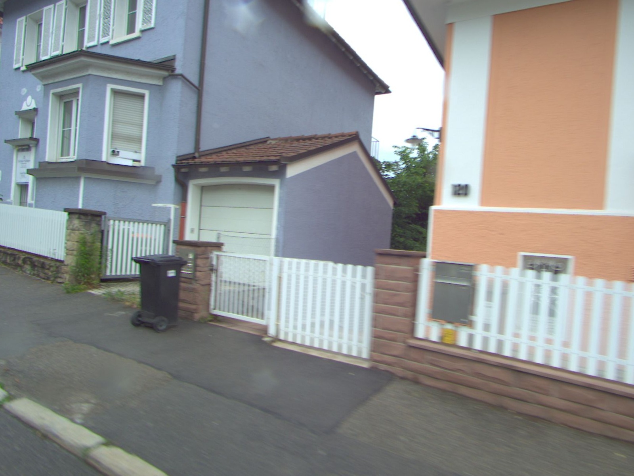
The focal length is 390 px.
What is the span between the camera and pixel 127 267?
8051 millimetres

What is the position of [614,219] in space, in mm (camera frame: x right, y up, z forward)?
(3683, 214, 4594)

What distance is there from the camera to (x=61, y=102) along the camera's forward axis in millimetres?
10131

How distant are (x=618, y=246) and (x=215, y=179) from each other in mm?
7306

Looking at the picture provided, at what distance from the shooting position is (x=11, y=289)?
688cm

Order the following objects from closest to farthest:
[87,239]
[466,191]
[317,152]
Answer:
[466,191], [87,239], [317,152]

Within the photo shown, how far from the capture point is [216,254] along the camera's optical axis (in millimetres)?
5698

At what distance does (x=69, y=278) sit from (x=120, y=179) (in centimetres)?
268

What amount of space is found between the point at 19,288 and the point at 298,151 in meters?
5.52

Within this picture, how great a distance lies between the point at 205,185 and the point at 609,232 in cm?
772

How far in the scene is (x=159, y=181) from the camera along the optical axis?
30.3 feet

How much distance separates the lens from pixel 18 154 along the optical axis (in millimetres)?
12958

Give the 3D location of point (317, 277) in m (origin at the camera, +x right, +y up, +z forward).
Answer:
(0.02, -0.47, 4.78)

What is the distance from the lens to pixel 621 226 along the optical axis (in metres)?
4.55

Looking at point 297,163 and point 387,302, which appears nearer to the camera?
point 387,302

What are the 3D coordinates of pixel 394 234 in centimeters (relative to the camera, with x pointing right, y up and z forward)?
(295, 11, 1463)

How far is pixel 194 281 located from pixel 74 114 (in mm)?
6703

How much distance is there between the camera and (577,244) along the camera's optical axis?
4802 millimetres

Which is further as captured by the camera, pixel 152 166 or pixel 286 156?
pixel 152 166

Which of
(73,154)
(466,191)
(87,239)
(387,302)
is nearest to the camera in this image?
(387,302)

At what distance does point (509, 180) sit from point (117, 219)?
7.07m

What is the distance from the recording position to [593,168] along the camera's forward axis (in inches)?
189

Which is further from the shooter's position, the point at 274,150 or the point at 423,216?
the point at 423,216
